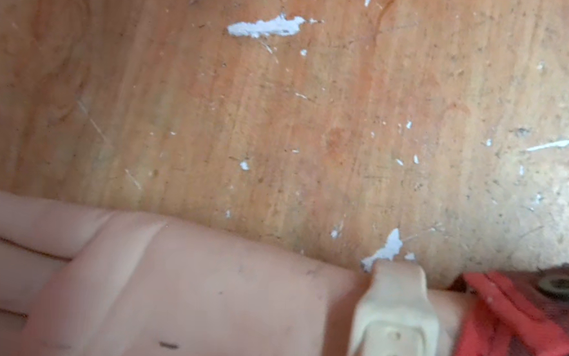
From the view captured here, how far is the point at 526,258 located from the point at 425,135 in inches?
2.23

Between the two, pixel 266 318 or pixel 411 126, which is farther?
pixel 411 126

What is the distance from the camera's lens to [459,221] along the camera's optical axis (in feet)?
0.491

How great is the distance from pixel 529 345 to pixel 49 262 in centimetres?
14.4

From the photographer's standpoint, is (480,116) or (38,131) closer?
(480,116)

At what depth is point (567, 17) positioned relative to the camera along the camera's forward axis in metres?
0.153

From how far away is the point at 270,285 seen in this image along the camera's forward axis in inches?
5.01

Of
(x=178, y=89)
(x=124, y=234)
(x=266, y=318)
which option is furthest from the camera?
(x=178, y=89)

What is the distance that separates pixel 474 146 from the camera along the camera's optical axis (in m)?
0.152

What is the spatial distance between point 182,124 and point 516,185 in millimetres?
125

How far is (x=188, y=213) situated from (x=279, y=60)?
61 mm

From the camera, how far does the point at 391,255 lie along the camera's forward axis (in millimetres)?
152

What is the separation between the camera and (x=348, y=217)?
156 mm

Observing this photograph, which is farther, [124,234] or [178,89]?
[178,89]

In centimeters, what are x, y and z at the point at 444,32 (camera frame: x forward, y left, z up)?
(15.9, -6.3, 5.3)

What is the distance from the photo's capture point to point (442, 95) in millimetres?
156

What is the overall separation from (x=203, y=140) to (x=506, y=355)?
0.119 metres

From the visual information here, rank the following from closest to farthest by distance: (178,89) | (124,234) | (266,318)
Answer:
(266,318), (124,234), (178,89)

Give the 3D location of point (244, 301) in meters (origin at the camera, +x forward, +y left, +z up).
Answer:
(0.128, 0.010, -0.032)

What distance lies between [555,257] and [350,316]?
85 mm

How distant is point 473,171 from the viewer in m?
0.151

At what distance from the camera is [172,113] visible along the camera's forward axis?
0.170 meters

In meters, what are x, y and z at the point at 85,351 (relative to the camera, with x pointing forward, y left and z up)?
(0.139, 0.054, -0.046)
